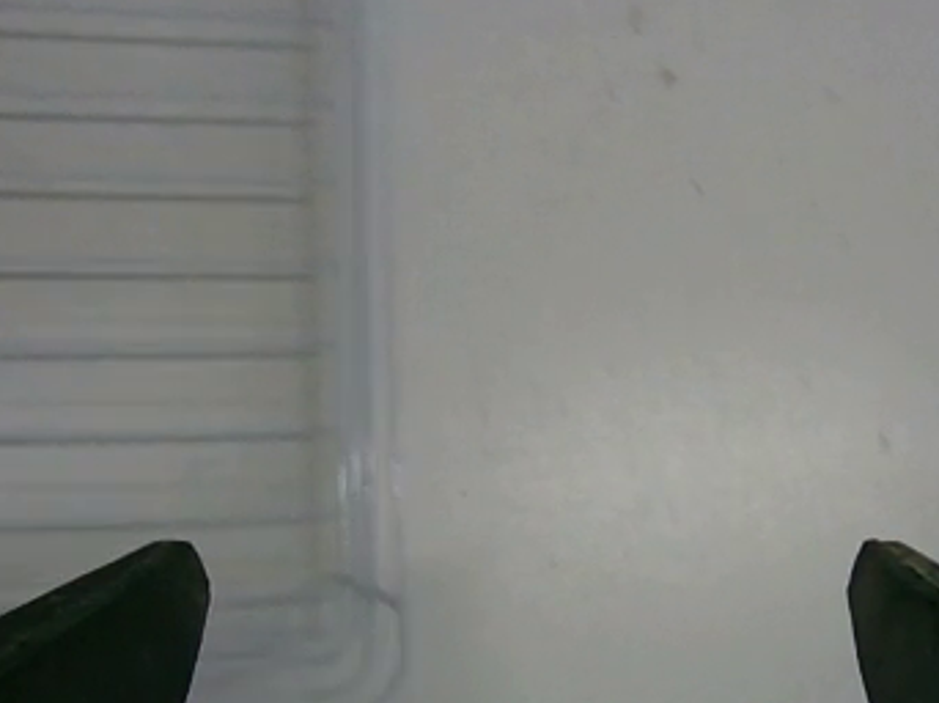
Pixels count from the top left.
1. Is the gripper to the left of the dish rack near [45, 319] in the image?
no
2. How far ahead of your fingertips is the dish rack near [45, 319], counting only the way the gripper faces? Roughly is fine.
20 cm ahead.
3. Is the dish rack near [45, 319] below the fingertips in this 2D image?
No.
